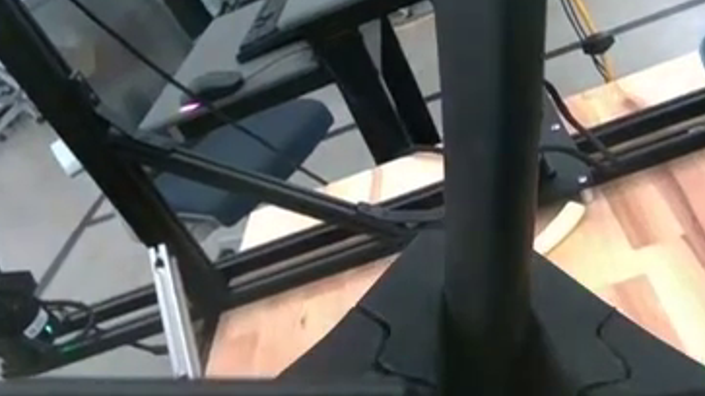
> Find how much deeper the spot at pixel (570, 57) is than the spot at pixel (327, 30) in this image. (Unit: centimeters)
155.1
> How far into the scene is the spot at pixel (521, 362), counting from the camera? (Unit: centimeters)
7.8
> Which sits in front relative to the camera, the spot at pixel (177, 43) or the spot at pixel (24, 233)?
spot at pixel (177, 43)
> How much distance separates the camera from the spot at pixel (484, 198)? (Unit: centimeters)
6.8
